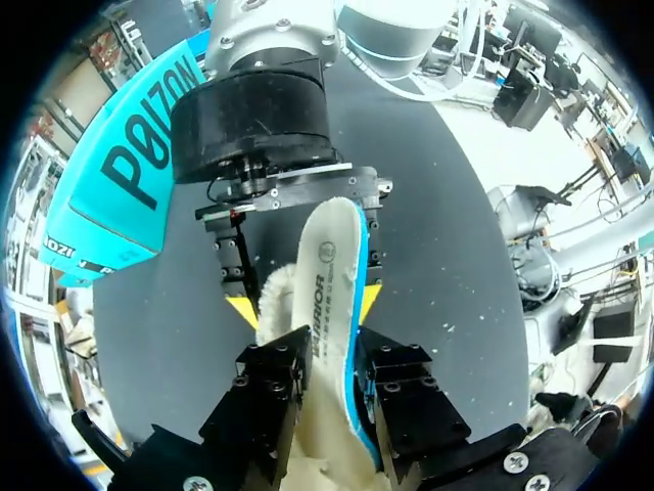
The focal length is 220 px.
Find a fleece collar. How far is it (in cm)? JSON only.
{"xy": [273, 307], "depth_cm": 14.2}
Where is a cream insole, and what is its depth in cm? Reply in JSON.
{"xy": [330, 297], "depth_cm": 11.6}
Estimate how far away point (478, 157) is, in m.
1.102
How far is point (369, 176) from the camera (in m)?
0.116
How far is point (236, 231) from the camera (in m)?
0.136
